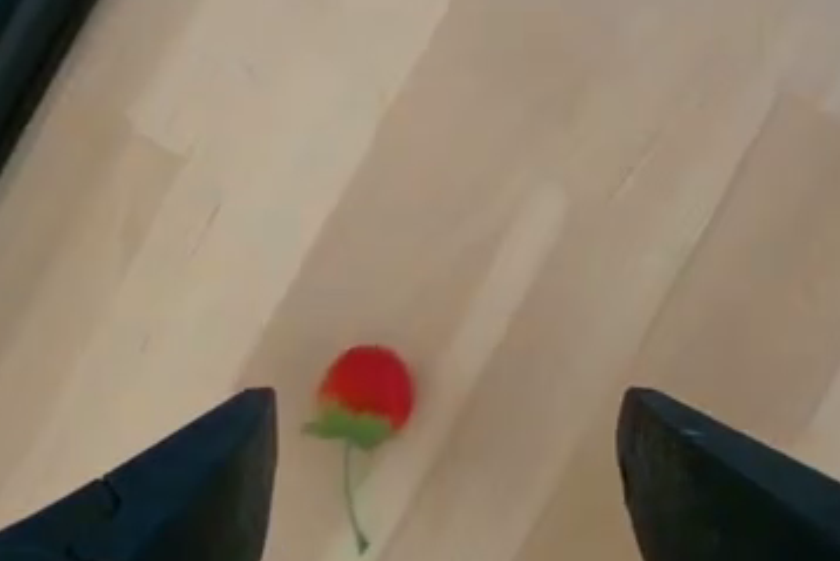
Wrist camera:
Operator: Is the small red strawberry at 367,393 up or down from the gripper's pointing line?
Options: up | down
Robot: down
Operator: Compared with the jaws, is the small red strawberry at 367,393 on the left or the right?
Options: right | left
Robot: left
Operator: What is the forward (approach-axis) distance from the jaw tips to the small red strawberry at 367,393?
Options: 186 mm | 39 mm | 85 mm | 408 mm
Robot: 85 mm
